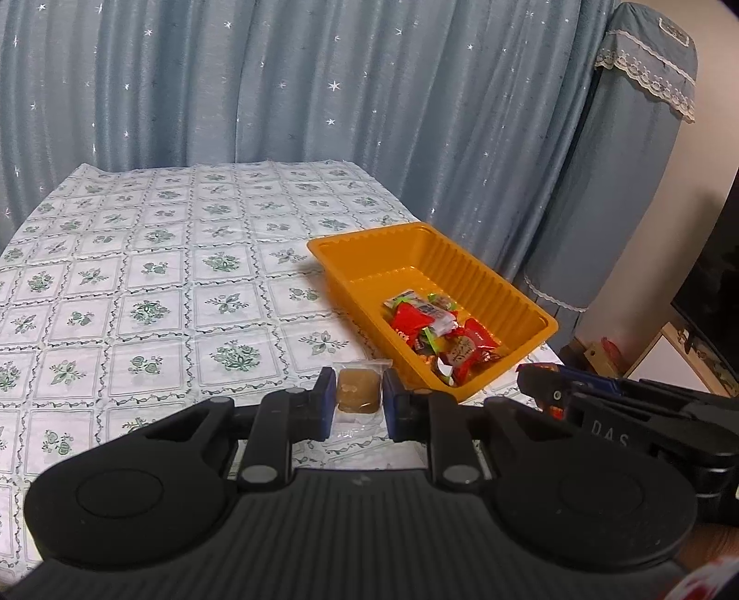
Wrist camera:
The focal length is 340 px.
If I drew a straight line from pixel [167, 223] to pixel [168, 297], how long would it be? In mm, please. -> 201 millimetres
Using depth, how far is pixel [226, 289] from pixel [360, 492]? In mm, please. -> 418 millimetres
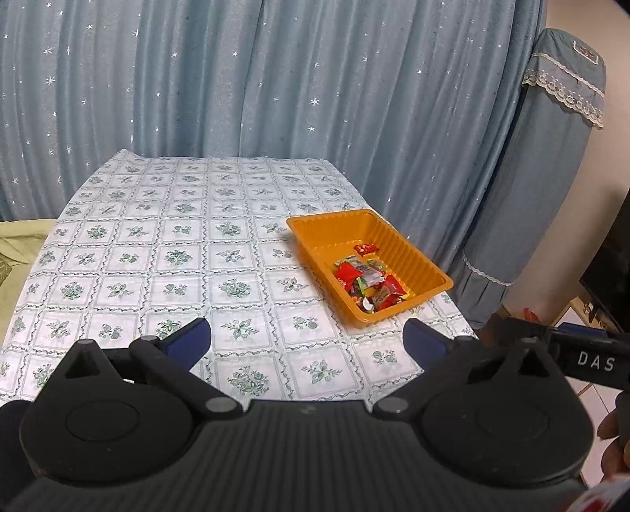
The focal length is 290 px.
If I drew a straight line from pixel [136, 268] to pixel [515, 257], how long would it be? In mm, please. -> 1569 millimetres
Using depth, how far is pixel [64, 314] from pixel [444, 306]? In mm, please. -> 688 millimetres
